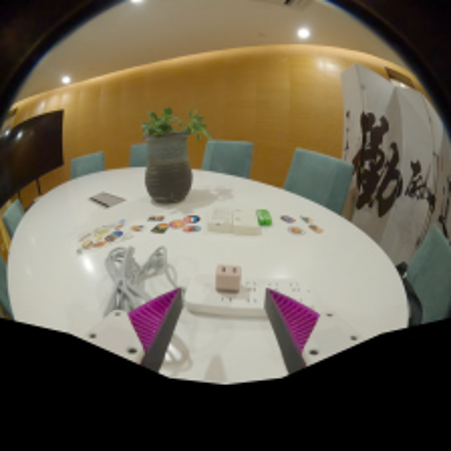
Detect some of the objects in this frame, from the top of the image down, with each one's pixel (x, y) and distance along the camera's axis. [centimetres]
green plant: [160, 125], 51.2 cm
teal chair: [234, 158], 145.7 cm
teal chair: [137, 158], 163.1 cm
teal chair: [91, 164], 145.8 cm
grey ceramic vase: [168, 178], 60.9 cm
teal chair: [325, 180], 100.1 cm
grey notebook: [107, 200], 71.0 cm
white box: [246, 222], 51.8 cm
grey cable: [125, 272], 26.2 cm
white power strip: [202, 294], 27.9 cm

